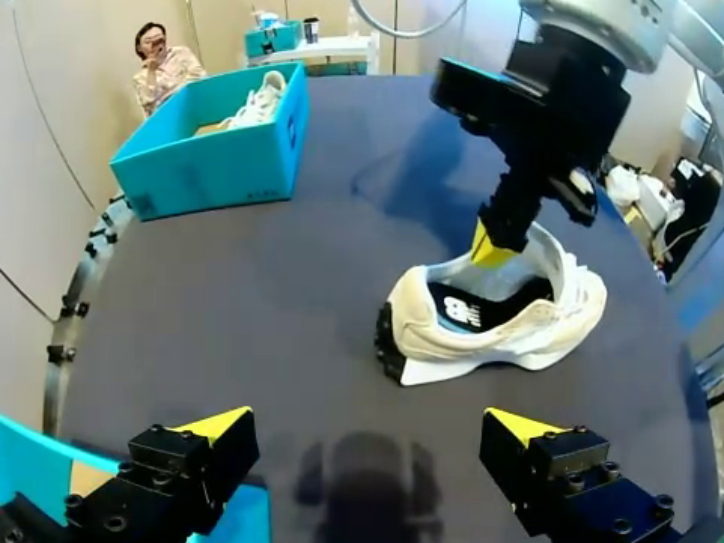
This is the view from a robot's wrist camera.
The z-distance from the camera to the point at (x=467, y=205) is 48.2 centimetres.
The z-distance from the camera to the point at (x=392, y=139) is 61.2 centimetres.
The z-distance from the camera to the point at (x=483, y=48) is 165.0 centimetres.
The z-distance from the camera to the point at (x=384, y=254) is 41.8 centimetres.
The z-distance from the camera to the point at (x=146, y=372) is 31.5 centimetres.
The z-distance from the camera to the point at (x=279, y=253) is 42.4 centimetres.
